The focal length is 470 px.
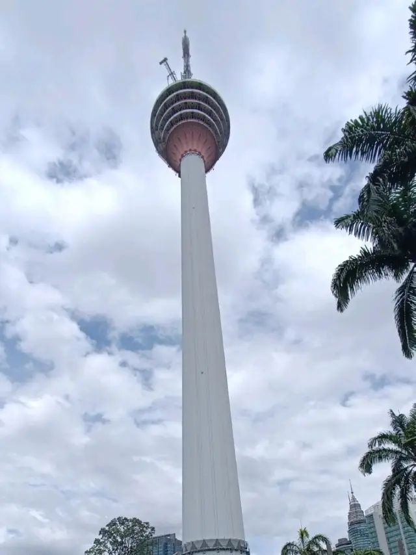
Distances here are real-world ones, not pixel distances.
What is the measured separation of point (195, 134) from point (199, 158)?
3.91 meters

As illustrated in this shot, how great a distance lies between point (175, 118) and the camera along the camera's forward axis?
166 ft

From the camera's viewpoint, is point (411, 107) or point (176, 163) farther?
point (176, 163)

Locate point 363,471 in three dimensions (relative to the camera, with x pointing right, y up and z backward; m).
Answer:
(11.10, -13.83, -33.81)

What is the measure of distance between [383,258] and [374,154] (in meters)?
4.32

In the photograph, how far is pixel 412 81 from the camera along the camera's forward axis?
1748 cm

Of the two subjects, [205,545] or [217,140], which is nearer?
[205,545]

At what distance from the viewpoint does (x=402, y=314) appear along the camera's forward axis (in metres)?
19.0

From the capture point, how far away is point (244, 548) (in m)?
29.7

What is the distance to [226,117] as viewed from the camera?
5472 centimetres

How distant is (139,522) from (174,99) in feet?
164

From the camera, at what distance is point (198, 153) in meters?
48.8

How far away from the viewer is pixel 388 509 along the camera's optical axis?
1219 inches

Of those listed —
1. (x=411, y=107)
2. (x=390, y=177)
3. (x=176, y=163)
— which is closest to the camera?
(x=411, y=107)

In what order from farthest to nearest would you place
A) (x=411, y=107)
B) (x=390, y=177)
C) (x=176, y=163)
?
1. (x=176, y=163)
2. (x=390, y=177)
3. (x=411, y=107)

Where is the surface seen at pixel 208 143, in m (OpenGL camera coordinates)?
(0.11, 14.45, -51.31)

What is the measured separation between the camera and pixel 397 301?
63.1ft

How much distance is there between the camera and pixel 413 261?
18766 mm

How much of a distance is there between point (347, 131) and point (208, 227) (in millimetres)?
24429

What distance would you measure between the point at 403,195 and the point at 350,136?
10.7 feet

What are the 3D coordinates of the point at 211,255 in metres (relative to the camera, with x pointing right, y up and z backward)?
(0.31, 1.97, -41.66)

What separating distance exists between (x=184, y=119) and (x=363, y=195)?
115 ft

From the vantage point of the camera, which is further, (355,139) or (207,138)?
(207,138)
